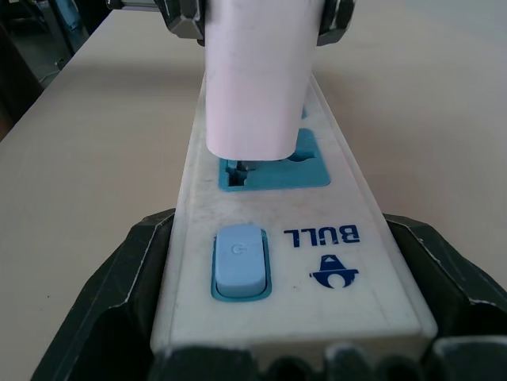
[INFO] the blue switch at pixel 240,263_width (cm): 1
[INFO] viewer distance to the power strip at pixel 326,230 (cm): 8
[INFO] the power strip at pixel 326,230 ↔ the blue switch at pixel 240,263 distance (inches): 1
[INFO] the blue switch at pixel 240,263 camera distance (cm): 7
